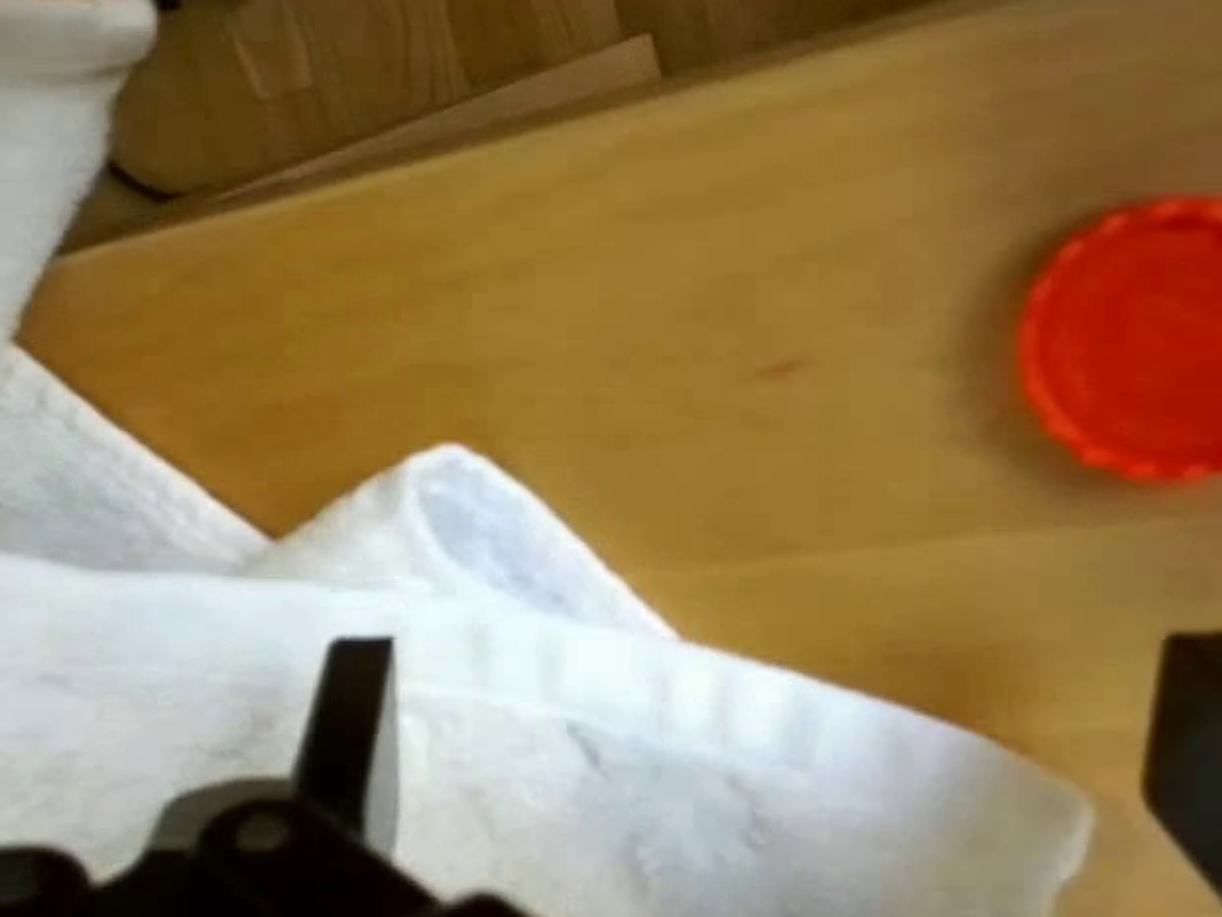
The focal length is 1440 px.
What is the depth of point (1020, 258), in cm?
16.6
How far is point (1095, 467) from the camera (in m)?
0.172
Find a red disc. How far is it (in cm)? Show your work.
Position in the image: (1181, 304)
Endpoints: (1147, 203), (1207, 472)
Size in pixels = √((1207 - 1147)² + (472 - 203)²) = 276 px
Actual size ≈ 3.1 cm
Depth = focal length · actual size / size in pixels = 1440 · 3.1 / 276 = 16.2 cm
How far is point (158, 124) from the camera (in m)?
1.066
